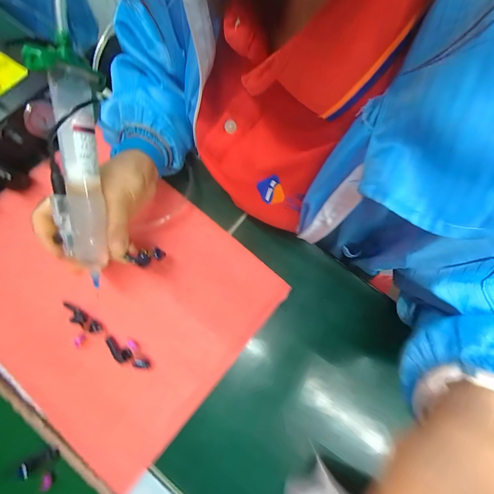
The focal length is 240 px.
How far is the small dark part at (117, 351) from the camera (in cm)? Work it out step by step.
Opposite edges: (105, 340), (131, 359)
Physical size: about 3.4 cm
Apparent size = sqrt((131 - 105)^2 + (359 - 340)^2) = 32 px
Depth = focal length * physical size / apparent size = 240 * 3.4 / 32 = 25.5 cm
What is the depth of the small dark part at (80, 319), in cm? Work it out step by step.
Opposite edges: (62, 303), (103, 331)
Physical size: about 5.3 cm
Apparent size = sqrt((103 - 62)^2 + (331 - 303)^2) = 50 px
Depth = focal length * physical size / apparent size = 240 * 5.3 / 50 = 25.4 cm
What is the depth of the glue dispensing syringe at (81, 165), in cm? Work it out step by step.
Opposite edges: (75, 73), (93, 283)
Physical size: about 18.0 cm
Apparent size = sqrt((93 - 75)^2 + (283 - 73)^2) = 211 px
Depth = focal length * physical size / apparent size = 240 * 18.0 / 211 = 20.5 cm
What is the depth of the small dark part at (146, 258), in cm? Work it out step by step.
Opposite edges: (131, 262), (162, 249)
Physical size: about 3.5 cm
Apparent size = sqrt((162 - 131)^2 + (262 - 249)^2) = 34 px
Depth = focal length * physical size / apparent size = 240 * 3.5 / 34 = 24.7 cm
